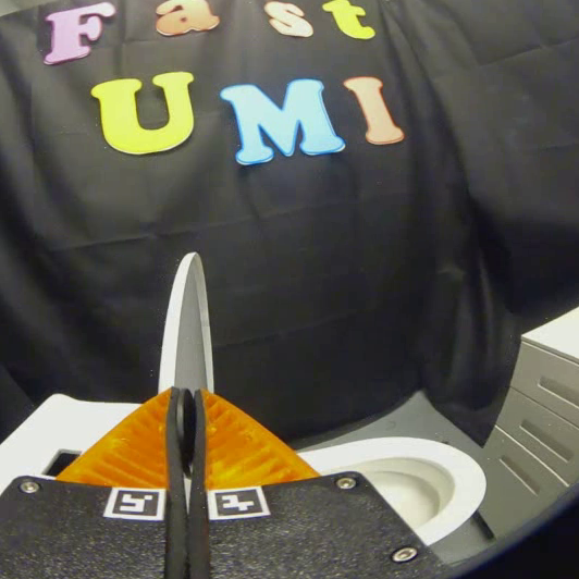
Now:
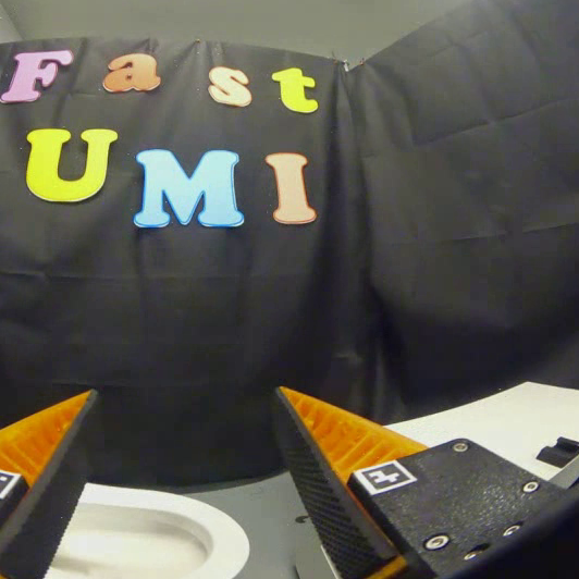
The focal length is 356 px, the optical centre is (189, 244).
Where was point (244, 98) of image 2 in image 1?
[305, 29]
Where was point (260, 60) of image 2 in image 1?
out of view
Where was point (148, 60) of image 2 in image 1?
[197, 1]
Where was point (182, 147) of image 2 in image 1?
[263, 80]
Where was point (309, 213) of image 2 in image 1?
[397, 133]
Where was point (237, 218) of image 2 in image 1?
[338, 143]
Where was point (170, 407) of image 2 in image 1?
[308, 350]
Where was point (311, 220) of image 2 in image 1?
[401, 139]
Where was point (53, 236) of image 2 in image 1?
[153, 191]
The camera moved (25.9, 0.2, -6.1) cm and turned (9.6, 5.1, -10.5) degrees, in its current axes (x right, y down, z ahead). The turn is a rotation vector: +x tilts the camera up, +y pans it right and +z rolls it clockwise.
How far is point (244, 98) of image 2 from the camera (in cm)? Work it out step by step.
In image 1: (305, 29)
Lens distortion: too large to triangulate
Estimated depth ≈ 128.3 cm
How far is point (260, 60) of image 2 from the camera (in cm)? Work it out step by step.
In image 1: out of view, so can't triangulate
Estimated depth ≈ 133.5 cm
